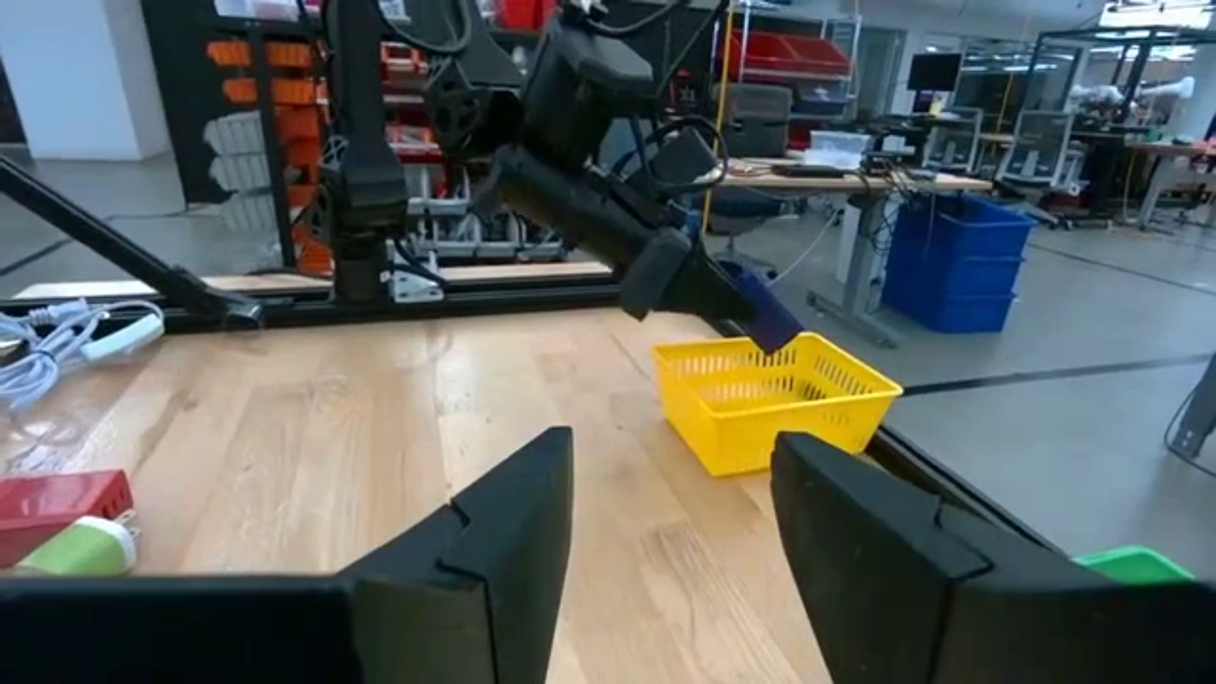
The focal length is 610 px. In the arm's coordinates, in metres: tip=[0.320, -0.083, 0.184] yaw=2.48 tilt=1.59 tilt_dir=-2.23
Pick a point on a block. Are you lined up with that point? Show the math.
Block: at (766, 312)
Where the gripper would land if it went straight down: below the picture
Offset right in the picture ~ 0.104 m
Offset up in the picture ~ 0.333 m
Picture right, in the arm's axes = (cos(yaw), sin(yaw)) = (cos(2.48), sin(2.48)) = (-0.789, 0.614)
Picture up, in the arm's axes = (-sin(yaw), cos(yaw)) = (-0.614, -0.789)
Move = offset right * picture right + offset up * picture up = 0.104 * (-0.789, 0.614) + 0.333 * (-0.614, -0.789) = (-0.287, -0.199) m
Target = tip + move = (0.320, -0.083) + (-0.287, -0.199) = (0.033, -0.282) m
Length of the move = sqrt((-0.287)**2 + (-0.199)**2) = 0.349 m
Lined up (within 0.02 m)? 0.349 >= 0.02, so no
